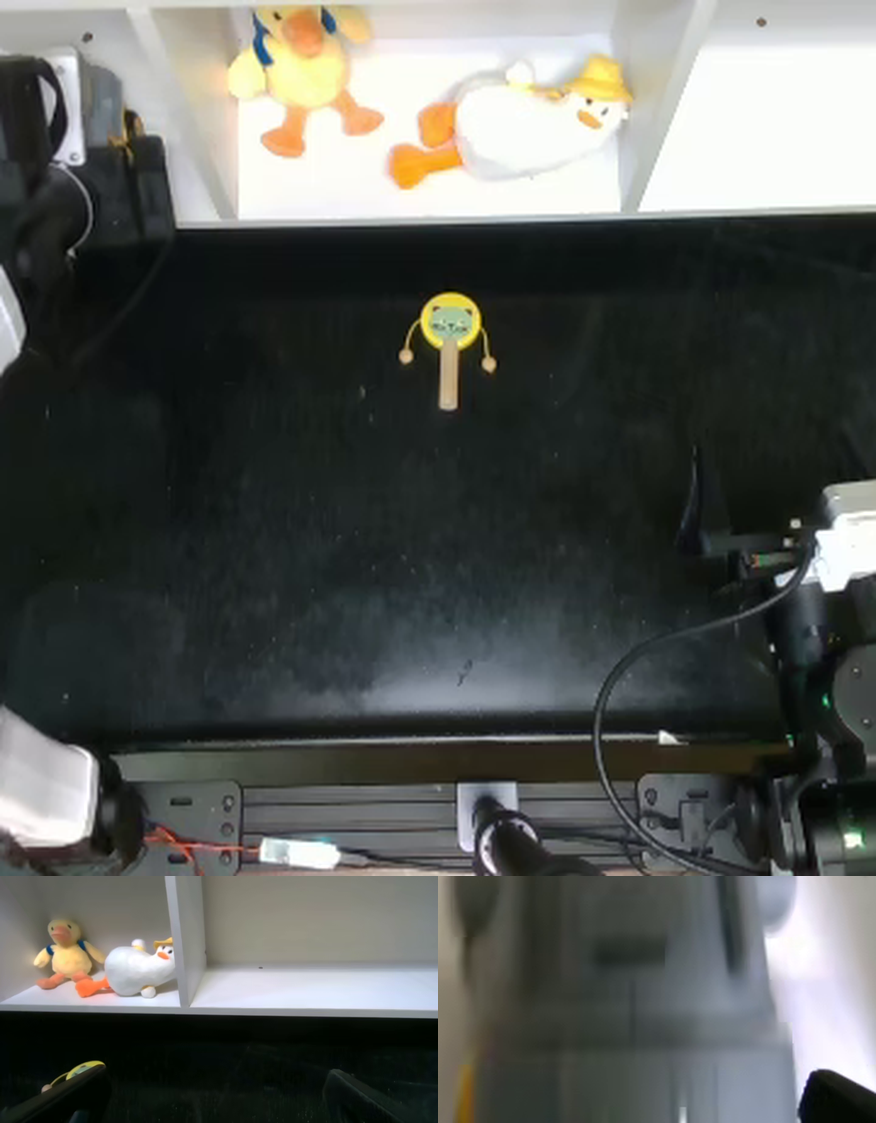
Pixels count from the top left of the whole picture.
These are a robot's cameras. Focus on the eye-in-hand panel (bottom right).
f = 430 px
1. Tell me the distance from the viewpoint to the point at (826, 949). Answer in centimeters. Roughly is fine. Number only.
24
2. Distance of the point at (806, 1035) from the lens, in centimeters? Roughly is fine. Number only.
23
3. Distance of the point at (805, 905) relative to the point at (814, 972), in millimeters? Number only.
35
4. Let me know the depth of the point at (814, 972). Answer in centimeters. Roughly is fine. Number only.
23
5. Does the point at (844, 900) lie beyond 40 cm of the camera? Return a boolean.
False
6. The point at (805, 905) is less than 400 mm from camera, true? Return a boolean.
True
